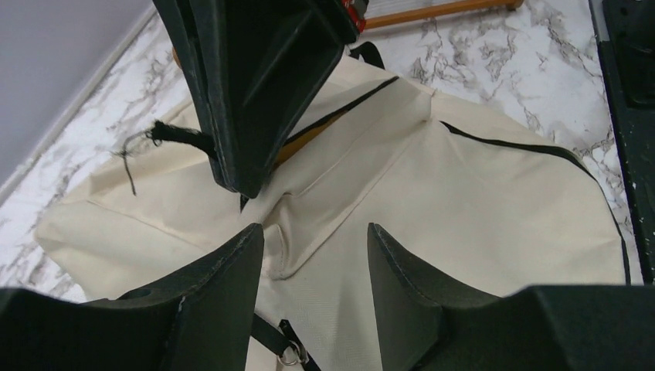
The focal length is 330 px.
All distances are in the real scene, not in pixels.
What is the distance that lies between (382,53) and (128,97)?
386mm

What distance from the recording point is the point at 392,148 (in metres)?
0.286

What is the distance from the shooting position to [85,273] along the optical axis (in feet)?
0.753

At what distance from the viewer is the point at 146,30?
23.71 inches

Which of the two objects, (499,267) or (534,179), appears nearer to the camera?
(499,267)

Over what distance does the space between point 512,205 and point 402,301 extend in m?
0.233

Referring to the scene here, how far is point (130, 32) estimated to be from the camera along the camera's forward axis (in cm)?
60.4

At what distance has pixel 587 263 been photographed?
0.225 metres

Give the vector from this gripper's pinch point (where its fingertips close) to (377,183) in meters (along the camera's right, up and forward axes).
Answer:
(0.045, 0.024, 0.124)

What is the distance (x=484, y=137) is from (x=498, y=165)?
0.035 meters

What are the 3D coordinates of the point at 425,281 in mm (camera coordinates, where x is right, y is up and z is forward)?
(23, -23, 83)

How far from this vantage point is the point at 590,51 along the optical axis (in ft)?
1.309

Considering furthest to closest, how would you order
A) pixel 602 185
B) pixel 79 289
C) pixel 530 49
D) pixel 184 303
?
pixel 530 49 → pixel 79 289 → pixel 602 185 → pixel 184 303

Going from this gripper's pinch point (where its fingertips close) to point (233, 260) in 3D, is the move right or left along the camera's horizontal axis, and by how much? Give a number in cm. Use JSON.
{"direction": "left", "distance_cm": 2.2}

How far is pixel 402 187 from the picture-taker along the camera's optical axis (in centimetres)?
27.8

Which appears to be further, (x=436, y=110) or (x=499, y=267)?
(x=436, y=110)

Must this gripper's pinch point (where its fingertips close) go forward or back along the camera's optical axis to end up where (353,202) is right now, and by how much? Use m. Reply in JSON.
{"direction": "forward", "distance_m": 0.110}

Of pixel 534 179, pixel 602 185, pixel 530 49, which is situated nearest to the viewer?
pixel 534 179

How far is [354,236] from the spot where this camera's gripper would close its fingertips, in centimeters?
10.1

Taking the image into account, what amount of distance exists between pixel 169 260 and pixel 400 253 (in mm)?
159

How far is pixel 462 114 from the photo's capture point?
344 mm

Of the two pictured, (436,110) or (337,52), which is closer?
(337,52)

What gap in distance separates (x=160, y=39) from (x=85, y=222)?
0.466 meters

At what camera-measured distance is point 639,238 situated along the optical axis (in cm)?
28.3

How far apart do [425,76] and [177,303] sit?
0.422 metres

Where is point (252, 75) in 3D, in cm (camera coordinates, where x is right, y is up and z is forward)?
(-3.1, 4.5, 13.2)

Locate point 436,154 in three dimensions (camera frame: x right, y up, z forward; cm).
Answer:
(9.4, 3.1, 30.0)
